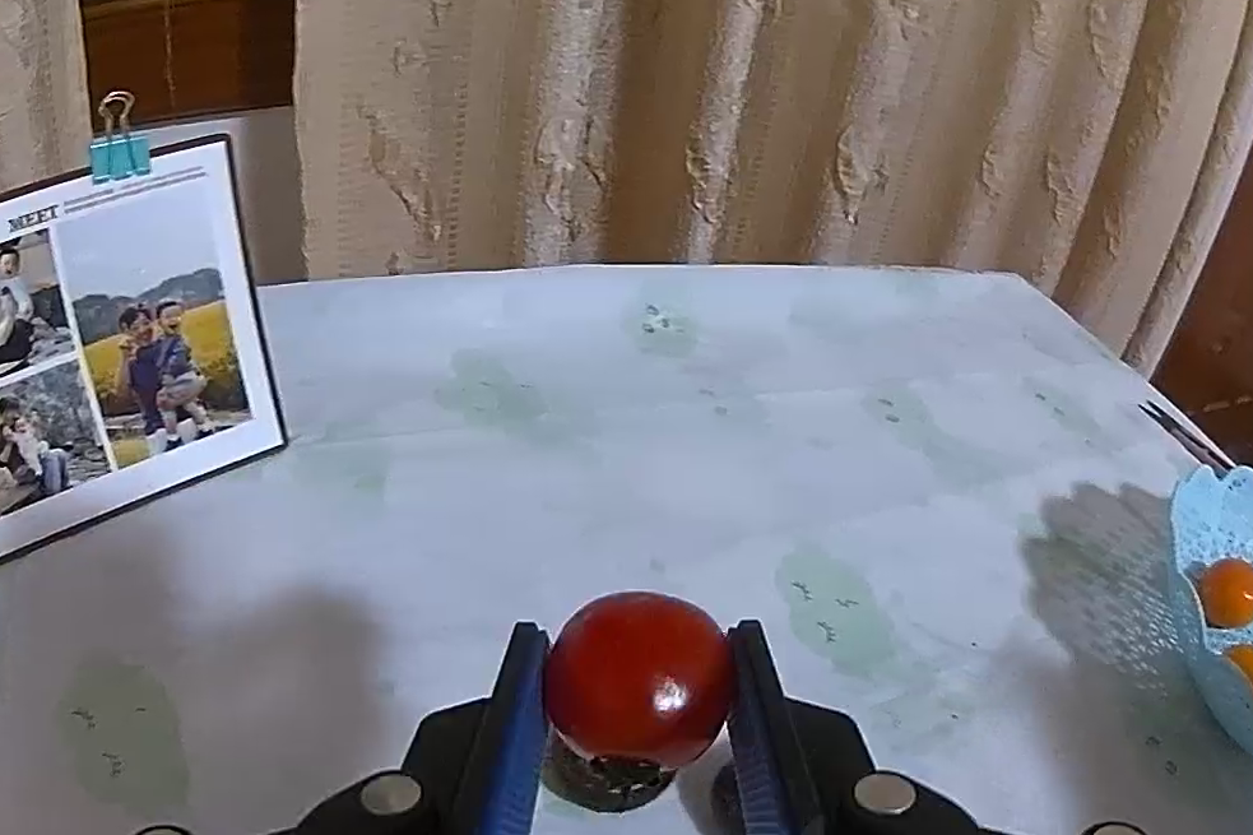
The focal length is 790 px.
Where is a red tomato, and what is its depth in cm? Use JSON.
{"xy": [641, 676], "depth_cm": 10.6}
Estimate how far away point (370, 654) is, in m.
0.262
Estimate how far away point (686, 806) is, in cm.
23.5
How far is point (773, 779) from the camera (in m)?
0.082
